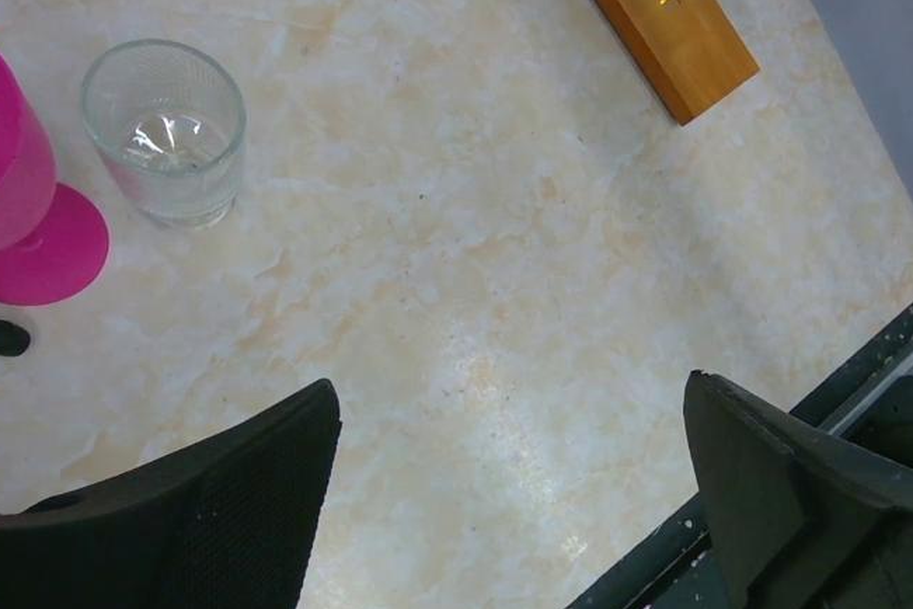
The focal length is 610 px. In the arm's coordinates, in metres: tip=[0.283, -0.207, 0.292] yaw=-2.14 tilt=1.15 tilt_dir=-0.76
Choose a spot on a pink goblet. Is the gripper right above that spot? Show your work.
Pink goblet: pixel (7, 223)
Where the gripper would land: (354, 435)
Offset right in the image ≈ -0.156 m
Offset up in the image ≈ 0.071 m
Image right, in the arm's axes = (cos(yaw), sin(yaw)) = (cos(-2.14), sin(-2.14)) = (-0.539, -0.842)
Image up, in the arm's axes = (-sin(yaw), cos(yaw)) = (0.842, -0.539)
Move = offset right * image right + offset up * image up = -0.156 * (-0.539, -0.842) + 0.071 * (0.842, -0.539) = (0.144, 0.093) m
Goal = tip + move = (0.283, -0.207) + (0.144, 0.093) = (0.427, -0.114) m
Length of the move = sqrt(0.144^2 + 0.093^2) = 0.171 m
Lined up (within 0.02 m)? 0.171 >= 0.02, so no
